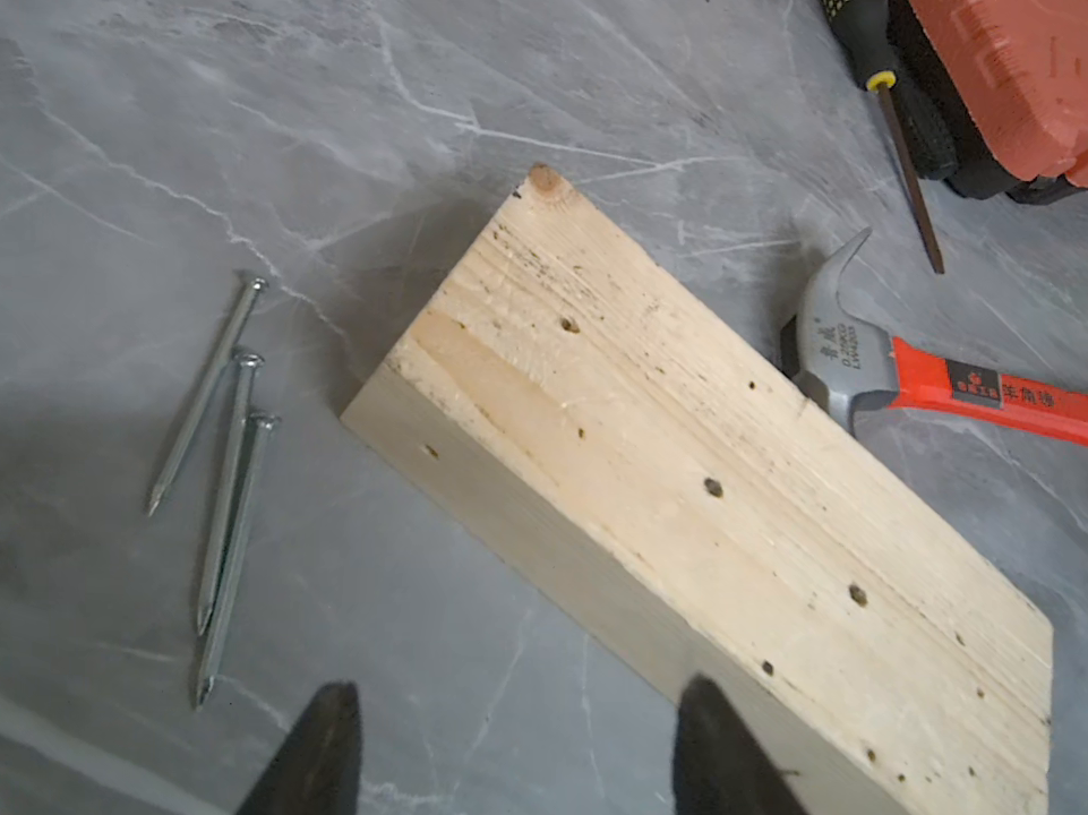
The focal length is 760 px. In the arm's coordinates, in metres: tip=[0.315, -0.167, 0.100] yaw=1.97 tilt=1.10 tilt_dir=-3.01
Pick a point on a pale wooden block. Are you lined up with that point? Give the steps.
Pale wooden block: at (713, 522)
Spot straight below the gripper: (325, 763)
Gap right in the image ≈ 0.079 m
Gap up in the image ≈ 0.048 m
Image right, in the arm's axes = (cos(yaw), sin(yaw)) = (cos(1.97), sin(1.97)) = (-0.389, 0.921)
Image up, in the arm's axes = (-sin(yaw), cos(yaw)) = (-0.921, -0.389)
Move = gap right * image right + gap up * image up = 0.079 * (-0.389, 0.921) + 0.048 * (-0.921, -0.389) = (-0.075, 0.054) m
Goal = tip + move = (0.315, -0.167) + (-0.075, 0.054) = (0.240, -0.113) m
Distance to move = sqrt((-0.075)^2 + 0.054^2) = 0.092 m
Lined up (within 0.02 m)? 0.092 >= 0.02, so no
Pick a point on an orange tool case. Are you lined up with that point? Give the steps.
Orange tool case: at (1043, 26)
Spot straight below the gripper: (325, 763)
Gap right in the image ≈ 0.319 m
Gap up in the image ≈ 0.316 m
Image right, in the arm's axes = (cos(yaw), sin(yaw)) = (cos(1.97), sin(1.97)) = (-0.389, 0.921)
Image up, in the arm's axes = (-sin(yaw), cos(yaw)) = (-0.921, -0.389)
Move = gap right * image right + gap up * image up = 0.319 * (-0.389, 0.921) + 0.316 * (-0.921, -0.389) = (-0.415, 0.171) m
Goal = tip + move = (0.315, -0.167) + (-0.415, 0.171) = (-0.100, 0.004) m
Distance to move = sqrt((-0.415)^2 + 0.171^2) = 0.449 m
Lined up (within 0.02 m)? 0.449 >= 0.02, so no
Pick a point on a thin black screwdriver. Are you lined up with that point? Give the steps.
Thin black screwdriver: at (881, 78)
Spot straight below the gripper: (325, 763)
Gap right in the image ≈ 0.243 m
Gap up in the image ≈ 0.287 m
Image right, in the arm's axes = (cos(yaw), sin(yaw)) = (cos(1.97), sin(1.97)) = (-0.389, 0.921)
Image up, in the arm's axes = (-sin(yaw), cos(yaw)) = (-0.921, -0.389)
Move = gap right * image right + gap up * image up = 0.243 * (-0.389, 0.921) + 0.287 * (-0.921, -0.389) = (-0.359, 0.112) m
Goal = tip + move = (0.315, -0.167) + (-0.359, 0.112) = (-0.044, -0.055) m
Distance to move = sqrt((-0.359)^2 + 0.112^2) = 0.376 m
Lined up (within 0.02 m)? 0.376 >= 0.02, so no
